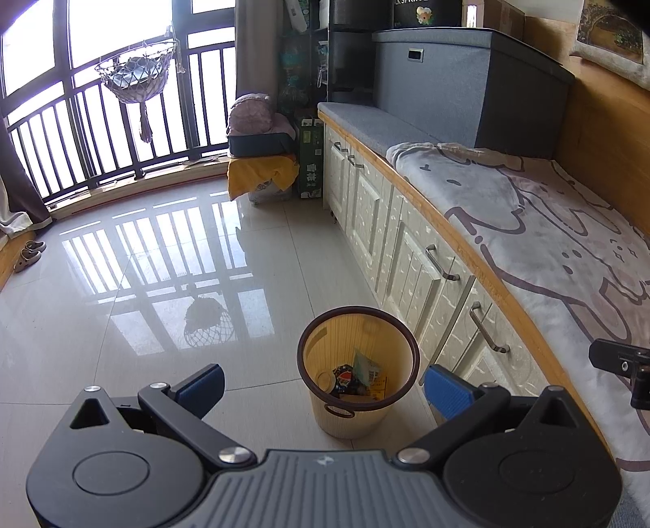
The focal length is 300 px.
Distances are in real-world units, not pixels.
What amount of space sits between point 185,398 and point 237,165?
1404 millimetres

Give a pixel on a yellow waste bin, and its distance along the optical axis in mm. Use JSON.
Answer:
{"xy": [387, 343], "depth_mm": 680}

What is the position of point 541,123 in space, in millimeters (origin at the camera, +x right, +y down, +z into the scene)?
(610, -485, 581)

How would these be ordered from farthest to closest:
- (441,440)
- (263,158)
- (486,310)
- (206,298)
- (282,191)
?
(282,191) > (263,158) > (206,298) > (486,310) > (441,440)

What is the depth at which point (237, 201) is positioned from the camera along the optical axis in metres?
1.564

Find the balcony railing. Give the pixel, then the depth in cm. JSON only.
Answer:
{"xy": [101, 134], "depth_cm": 138.0}

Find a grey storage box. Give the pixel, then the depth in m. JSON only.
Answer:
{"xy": [466, 77], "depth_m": 0.548}

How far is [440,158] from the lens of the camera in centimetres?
56.8

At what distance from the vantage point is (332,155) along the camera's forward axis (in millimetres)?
1168

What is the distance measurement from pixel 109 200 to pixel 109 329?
1.299 metres

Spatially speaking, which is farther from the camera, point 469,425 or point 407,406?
point 407,406

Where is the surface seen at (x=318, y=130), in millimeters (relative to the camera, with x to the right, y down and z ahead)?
(-26, -778, 1276)

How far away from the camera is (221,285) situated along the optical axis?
1.091m

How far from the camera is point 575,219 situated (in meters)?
0.461

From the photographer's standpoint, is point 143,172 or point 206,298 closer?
point 206,298

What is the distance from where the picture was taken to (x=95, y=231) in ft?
4.664

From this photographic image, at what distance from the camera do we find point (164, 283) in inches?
43.34

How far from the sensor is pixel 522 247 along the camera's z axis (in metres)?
0.359

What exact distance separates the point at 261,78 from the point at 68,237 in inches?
60.82

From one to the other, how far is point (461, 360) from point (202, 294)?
2.933 ft
